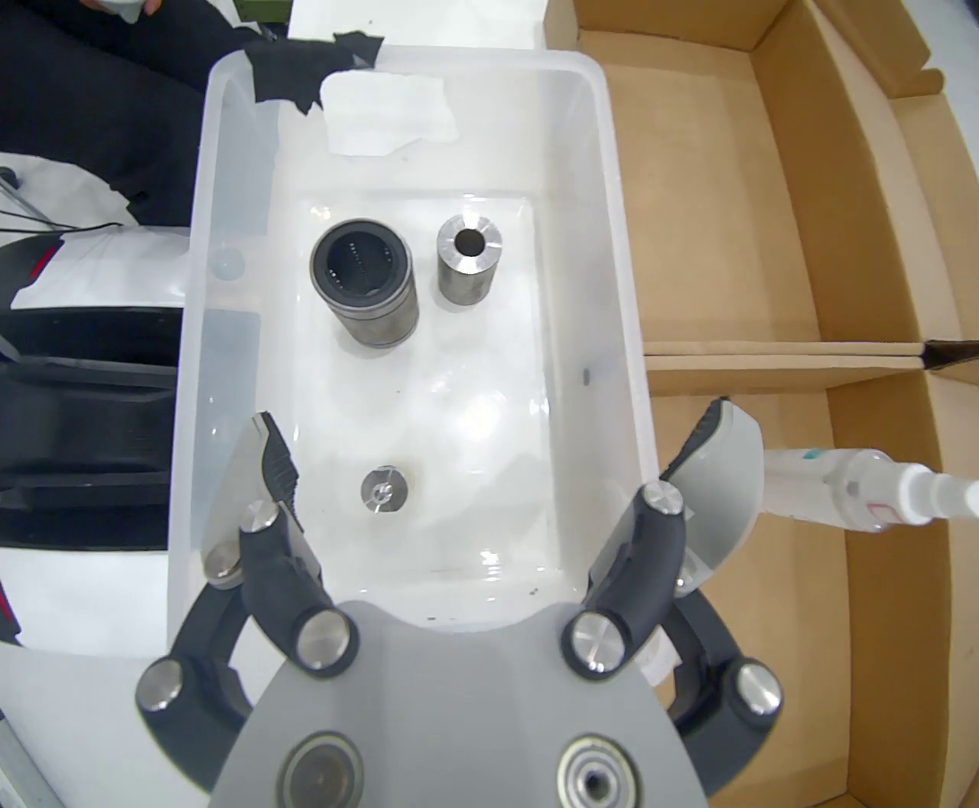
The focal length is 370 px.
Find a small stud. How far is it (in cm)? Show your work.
Location: (386, 490)
Endpoints: (361, 489), (408, 489)
Size in the image = 408 - 361 = 47 px
Real size ≈ 2.5 cm
Distance from the camera = focal length · real size / size in the image = 370 · 2.5 / 47 = 19.7 cm
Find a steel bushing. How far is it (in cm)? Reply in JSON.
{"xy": [466, 264], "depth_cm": 20.7}
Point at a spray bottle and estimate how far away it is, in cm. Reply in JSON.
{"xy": [843, 487], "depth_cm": 15.6}
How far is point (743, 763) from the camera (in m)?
0.054
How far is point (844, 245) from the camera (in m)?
0.247
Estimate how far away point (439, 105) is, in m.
0.197
